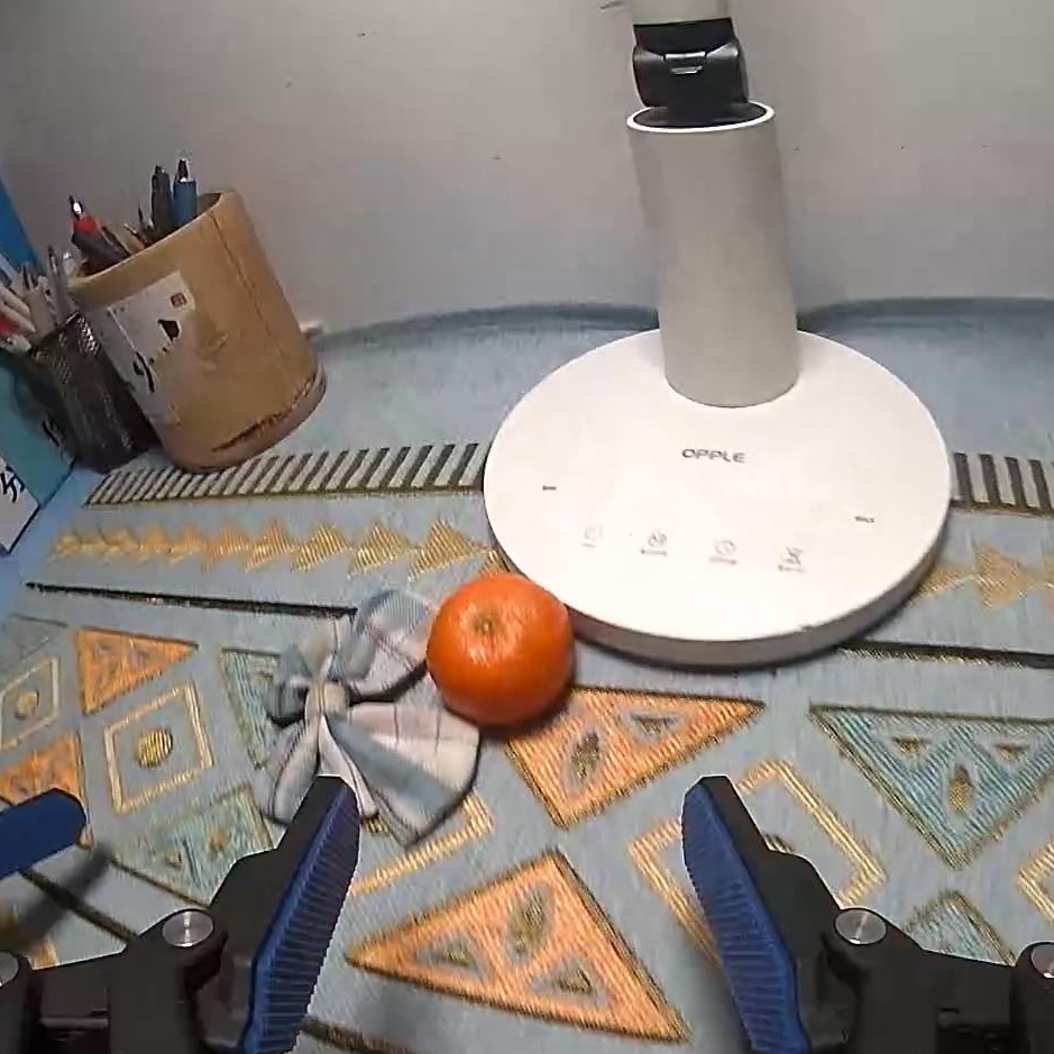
[request] Do you know how wide the orange at 503,641 is? Report lengths in centimeters. Digits only.
[reply] 3.8
[request] Depth to the orange at 503,641, please. Report lengths in centimeters. Digits only.
[reply] 17.4
